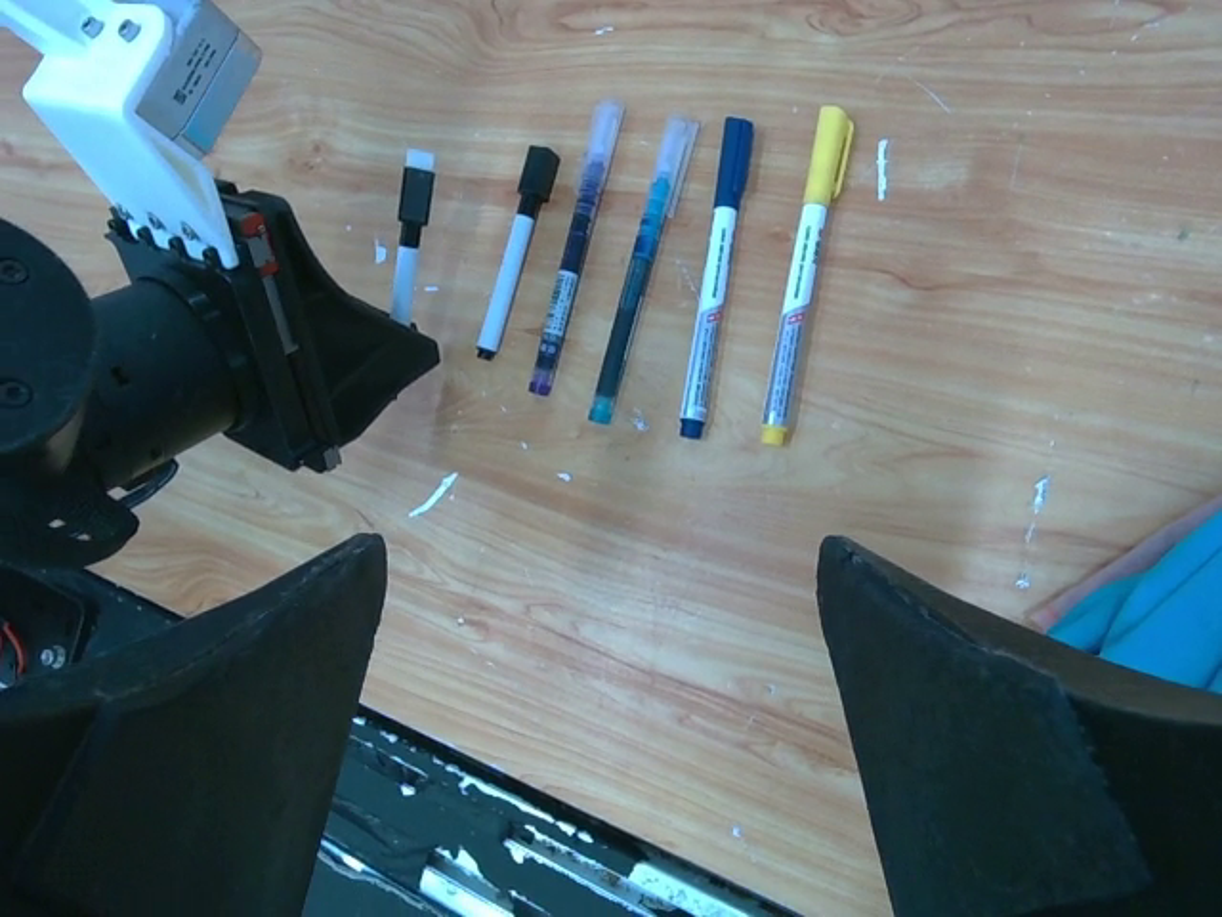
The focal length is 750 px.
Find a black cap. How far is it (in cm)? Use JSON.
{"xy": [541, 167], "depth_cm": 35.1}
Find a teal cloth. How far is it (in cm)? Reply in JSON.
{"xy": [1152, 621], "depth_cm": 22.2}
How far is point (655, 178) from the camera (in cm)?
33.2
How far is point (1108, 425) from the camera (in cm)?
26.2
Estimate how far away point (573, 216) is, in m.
0.346
